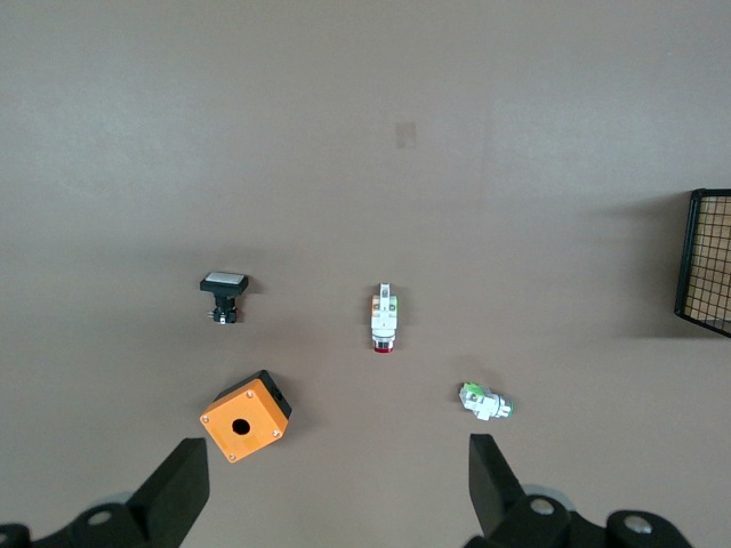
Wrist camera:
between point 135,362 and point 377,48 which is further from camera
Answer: Point 135,362
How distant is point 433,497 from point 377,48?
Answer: 59.0 centimeters
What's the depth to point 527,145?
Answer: 52.4 centimeters
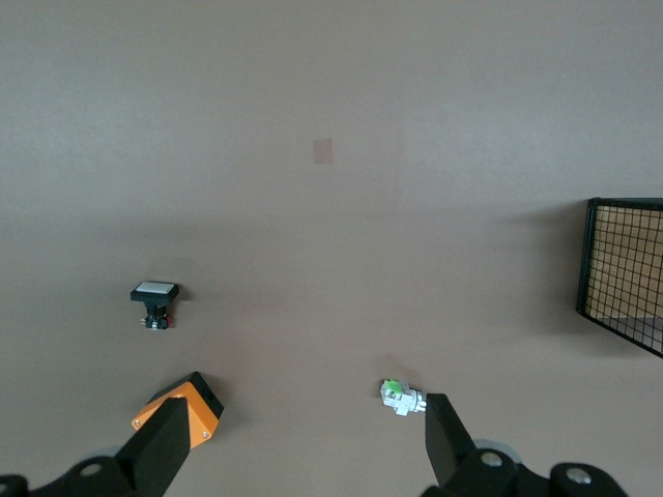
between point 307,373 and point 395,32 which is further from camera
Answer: Point 307,373
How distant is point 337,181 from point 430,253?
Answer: 15.5 centimeters
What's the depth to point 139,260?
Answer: 53.1 centimeters
